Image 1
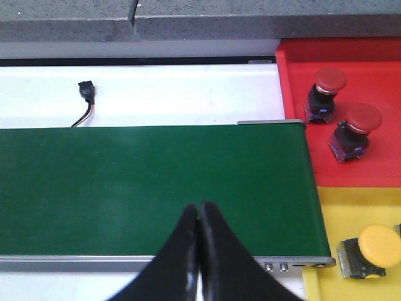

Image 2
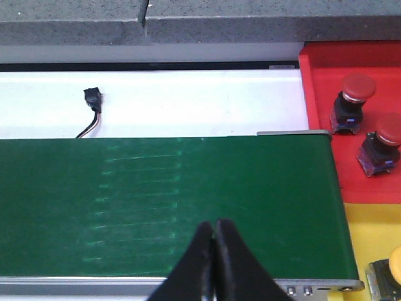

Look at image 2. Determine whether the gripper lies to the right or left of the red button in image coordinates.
Left.

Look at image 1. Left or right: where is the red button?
Right.

